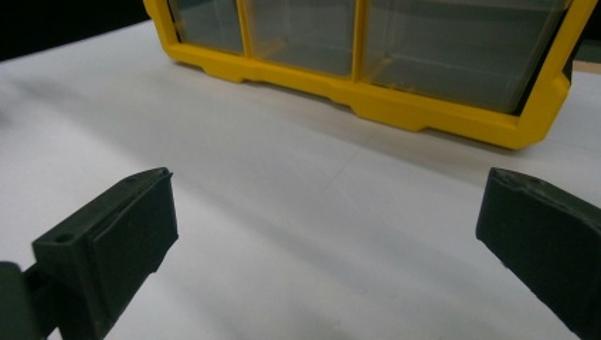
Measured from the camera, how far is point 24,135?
0.266 meters

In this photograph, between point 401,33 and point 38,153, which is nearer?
point 401,33

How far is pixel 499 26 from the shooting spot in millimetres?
180

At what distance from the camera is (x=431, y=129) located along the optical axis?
0.242 m

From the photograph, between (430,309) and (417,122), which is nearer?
(430,309)

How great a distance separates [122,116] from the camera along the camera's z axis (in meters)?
0.284

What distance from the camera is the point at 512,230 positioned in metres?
0.077

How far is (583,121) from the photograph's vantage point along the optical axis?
0.785 feet

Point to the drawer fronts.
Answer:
(454, 43)

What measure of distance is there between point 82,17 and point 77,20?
0.012 m

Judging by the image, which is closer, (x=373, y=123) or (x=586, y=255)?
(x=586, y=255)

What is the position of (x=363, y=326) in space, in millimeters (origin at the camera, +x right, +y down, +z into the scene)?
(27, 66, 130)

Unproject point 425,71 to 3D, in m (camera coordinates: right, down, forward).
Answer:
(0.091, -0.071, 0.222)

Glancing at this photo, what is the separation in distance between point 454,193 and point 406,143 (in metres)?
0.057

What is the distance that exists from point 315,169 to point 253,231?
64 mm

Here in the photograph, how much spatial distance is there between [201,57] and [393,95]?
8.59 inches

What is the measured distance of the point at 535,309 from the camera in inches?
5.16

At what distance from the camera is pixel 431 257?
15.4 centimetres
